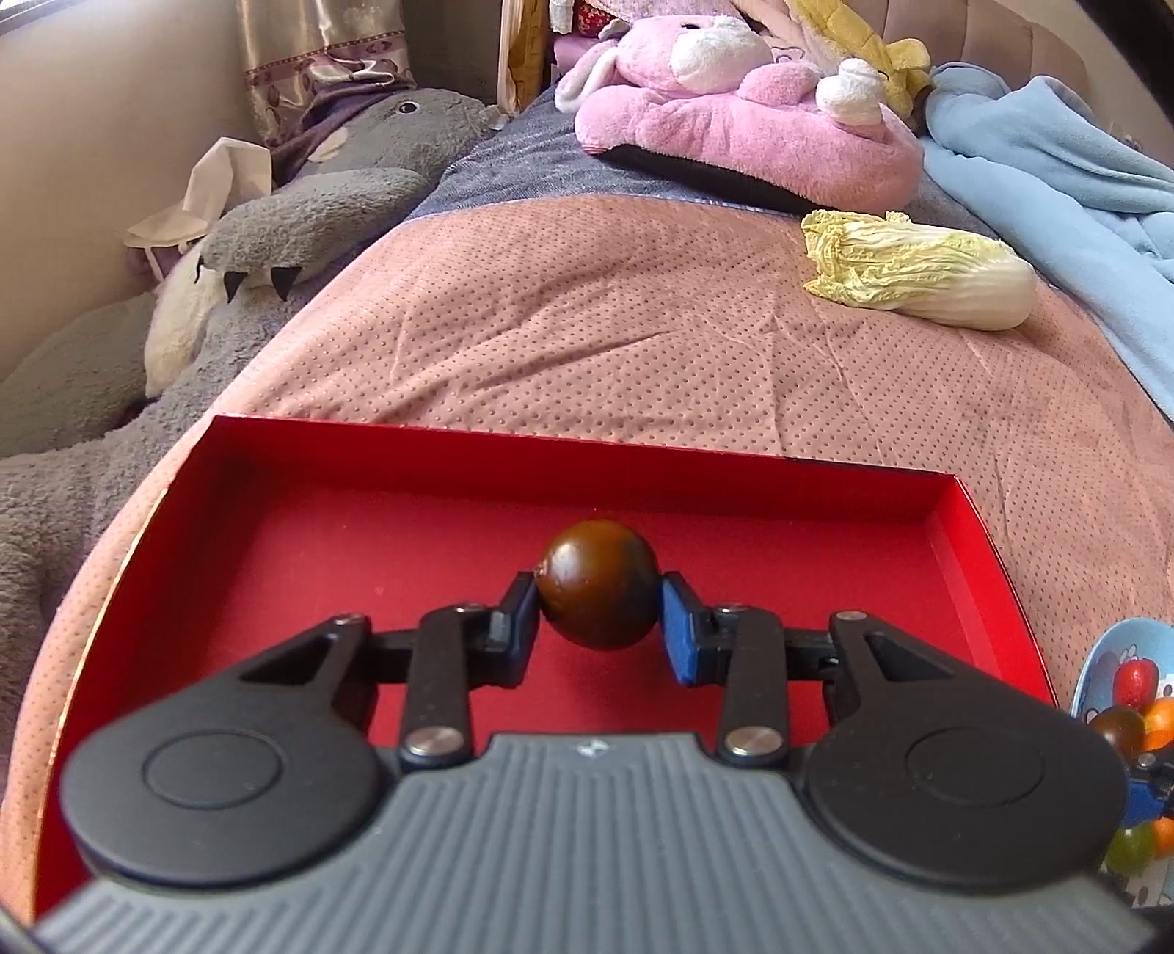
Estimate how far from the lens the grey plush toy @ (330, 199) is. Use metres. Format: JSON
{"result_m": 0.621}
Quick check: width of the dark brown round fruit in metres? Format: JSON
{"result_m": 0.032}
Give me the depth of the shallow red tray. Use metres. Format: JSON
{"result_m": 0.202}
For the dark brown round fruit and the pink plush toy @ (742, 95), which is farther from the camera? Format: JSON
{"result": "pink plush toy"}
